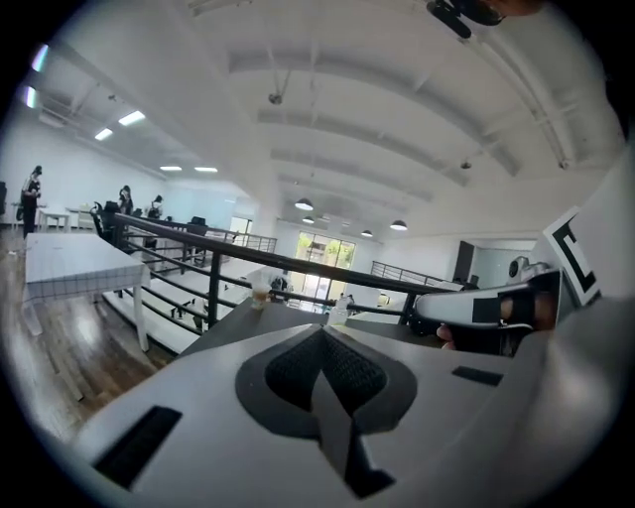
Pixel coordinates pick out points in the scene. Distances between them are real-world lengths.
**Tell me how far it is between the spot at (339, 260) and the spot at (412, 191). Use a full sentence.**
The vector from the spot at (339, 260) to the spot at (412, 191) has a length of 4.20 m.

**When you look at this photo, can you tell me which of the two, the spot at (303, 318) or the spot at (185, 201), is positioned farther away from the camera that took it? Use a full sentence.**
Of the spot at (303, 318) and the spot at (185, 201), the more remote from the camera is the spot at (185, 201).

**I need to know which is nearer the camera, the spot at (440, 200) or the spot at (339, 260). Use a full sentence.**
In this photo, of the spot at (440, 200) and the spot at (339, 260), the one closer to the camera is the spot at (440, 200).

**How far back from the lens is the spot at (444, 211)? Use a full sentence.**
The estimated depth of the spot at (444, 211) from the camera is 3.95 m.

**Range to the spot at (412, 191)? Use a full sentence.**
From the lens, the spot at (412, 191) is about 4.46 m away.

